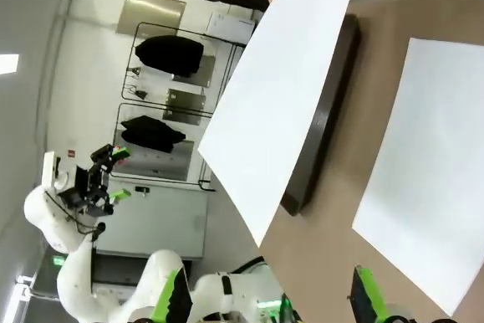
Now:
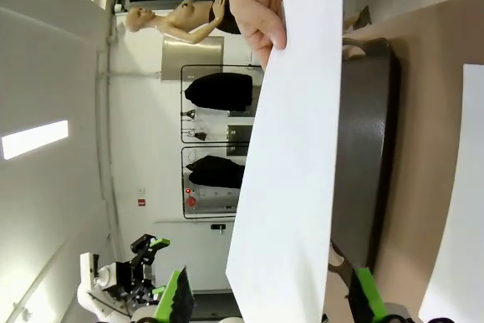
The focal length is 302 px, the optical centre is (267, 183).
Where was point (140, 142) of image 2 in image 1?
[81, 91]
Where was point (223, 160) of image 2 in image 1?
[158, 122]
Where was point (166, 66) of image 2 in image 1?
[124, 20]
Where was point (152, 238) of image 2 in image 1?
[115, 148]
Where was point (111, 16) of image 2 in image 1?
out of view
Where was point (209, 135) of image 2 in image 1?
[149, 95]
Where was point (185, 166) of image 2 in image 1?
[120, 123]
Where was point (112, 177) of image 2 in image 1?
[47, 123]
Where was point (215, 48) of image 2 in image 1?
[174, 12]
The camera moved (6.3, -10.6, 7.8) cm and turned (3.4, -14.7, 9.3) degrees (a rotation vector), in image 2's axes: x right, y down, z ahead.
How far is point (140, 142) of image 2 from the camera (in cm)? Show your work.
In image 1: (81, 91)
Lens distortion: too large to triangulate
Estimated depth: about 389.2 cm
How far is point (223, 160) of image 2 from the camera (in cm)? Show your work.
In image 1: (158, 122)
Lens distortion: too large to triangulate
Estimated depth: about 411.2 cm
